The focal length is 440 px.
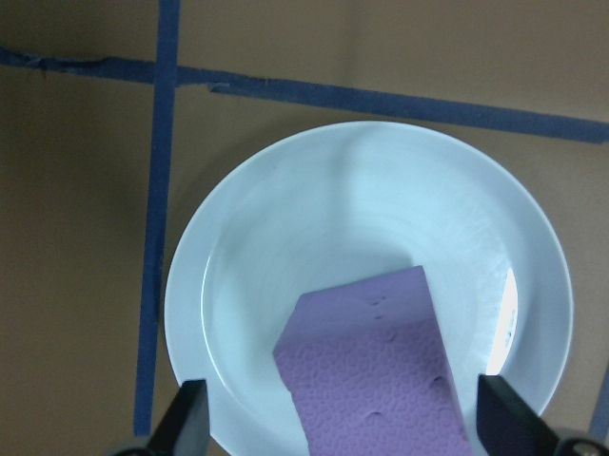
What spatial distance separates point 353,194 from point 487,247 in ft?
0.22

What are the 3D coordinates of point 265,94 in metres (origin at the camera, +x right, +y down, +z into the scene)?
(-0.019, -0.061, 0.201)

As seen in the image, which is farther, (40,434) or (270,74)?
(40,434)

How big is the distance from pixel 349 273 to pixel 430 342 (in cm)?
6.9

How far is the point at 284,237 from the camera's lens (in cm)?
20.8

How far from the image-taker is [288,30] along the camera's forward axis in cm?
19.5

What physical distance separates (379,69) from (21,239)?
19.4 centimetres

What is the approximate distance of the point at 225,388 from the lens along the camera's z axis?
0.729ft

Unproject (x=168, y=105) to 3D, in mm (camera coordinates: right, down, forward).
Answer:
(-65, -56, 204)

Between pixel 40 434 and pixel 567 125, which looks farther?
pixel 40 434

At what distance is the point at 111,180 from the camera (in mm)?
212

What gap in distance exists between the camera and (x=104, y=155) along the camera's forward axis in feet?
0.69

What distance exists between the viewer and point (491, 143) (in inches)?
7.83

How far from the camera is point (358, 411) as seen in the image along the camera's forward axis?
0.15 m

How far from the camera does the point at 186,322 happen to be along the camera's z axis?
21.1 cm

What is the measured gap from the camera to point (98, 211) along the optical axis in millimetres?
216

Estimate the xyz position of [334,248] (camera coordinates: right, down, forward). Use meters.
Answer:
(0.012, 0.010, 0.208)

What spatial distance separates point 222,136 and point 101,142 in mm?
58

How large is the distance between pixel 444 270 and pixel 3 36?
23.3 cm

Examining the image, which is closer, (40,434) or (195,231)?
(195,231)

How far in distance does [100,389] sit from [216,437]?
7.2 centimetres
